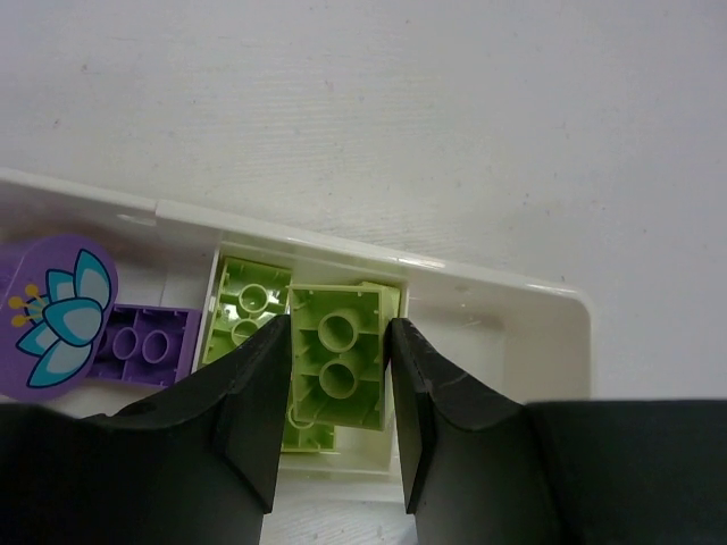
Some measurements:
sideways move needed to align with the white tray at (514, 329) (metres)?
right 0.091
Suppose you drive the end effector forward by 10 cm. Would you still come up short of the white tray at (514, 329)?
no
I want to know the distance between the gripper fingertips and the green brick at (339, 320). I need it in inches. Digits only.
0.3
